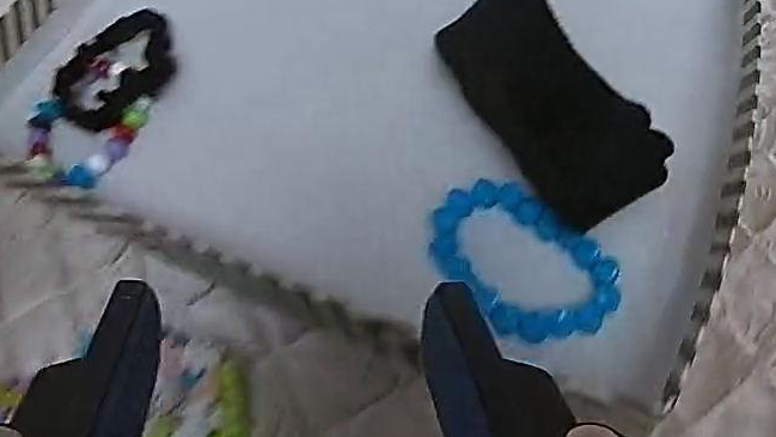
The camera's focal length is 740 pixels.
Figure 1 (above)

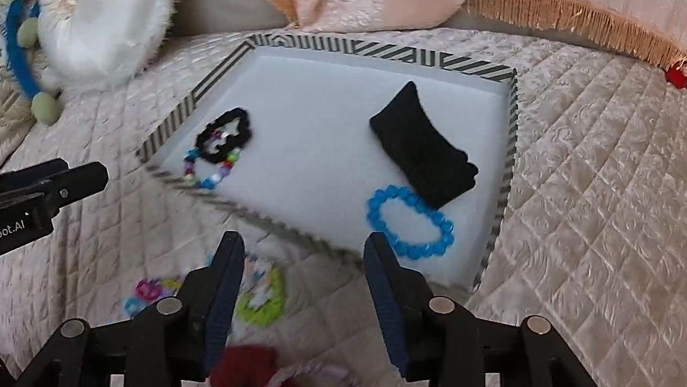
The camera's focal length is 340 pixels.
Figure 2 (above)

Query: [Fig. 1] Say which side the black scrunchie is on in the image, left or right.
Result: left
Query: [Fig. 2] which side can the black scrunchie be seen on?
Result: left
